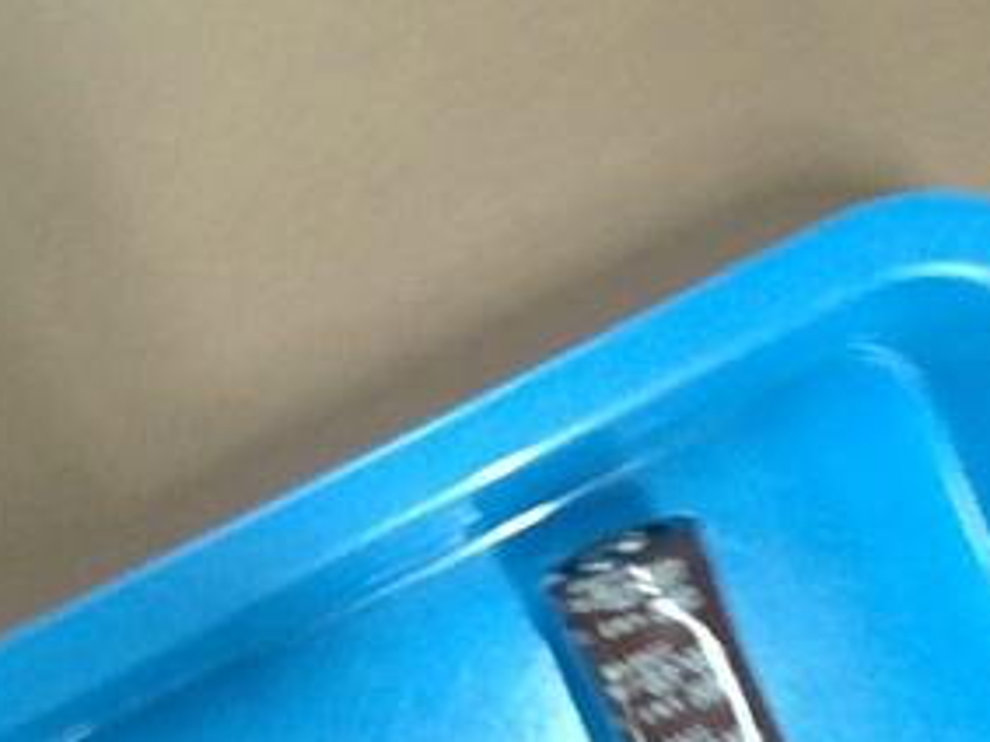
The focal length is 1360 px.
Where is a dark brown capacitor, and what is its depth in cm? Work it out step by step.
Location: (641, 600)
Edge pixels: (616, 737), (753, 676)
Size in pixels = √((753 − 616)² + (737 − 676)²) = 150 px
Real size ≈ 2.5 cm
Distance from the camera = focal length × real size / size in pixels = 1360 × 2.5 / 150 = 22.7 cm
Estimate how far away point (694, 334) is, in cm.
21.9
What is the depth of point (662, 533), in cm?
23.1
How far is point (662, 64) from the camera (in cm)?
24.6
